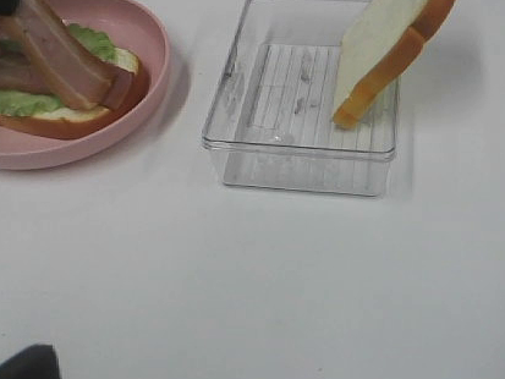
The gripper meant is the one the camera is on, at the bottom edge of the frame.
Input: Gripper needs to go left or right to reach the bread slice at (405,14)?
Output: right
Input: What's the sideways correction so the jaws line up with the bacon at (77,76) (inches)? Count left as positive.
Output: +5.9
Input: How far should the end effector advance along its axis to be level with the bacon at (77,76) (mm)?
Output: 380
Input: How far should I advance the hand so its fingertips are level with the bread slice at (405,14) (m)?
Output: 0.337
